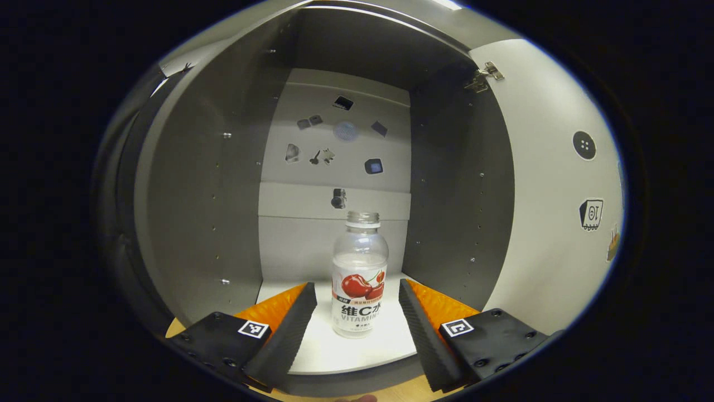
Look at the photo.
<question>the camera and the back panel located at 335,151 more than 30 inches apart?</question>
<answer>No</answer>
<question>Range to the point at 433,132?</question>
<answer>Approx. 14.4 inches</answer>
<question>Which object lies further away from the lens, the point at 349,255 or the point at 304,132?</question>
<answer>The point at 304,132</answer>
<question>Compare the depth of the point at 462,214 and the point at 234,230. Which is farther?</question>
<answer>The point at 462,214</answer>
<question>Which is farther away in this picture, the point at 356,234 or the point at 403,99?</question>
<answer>The point at 403,99</answer>
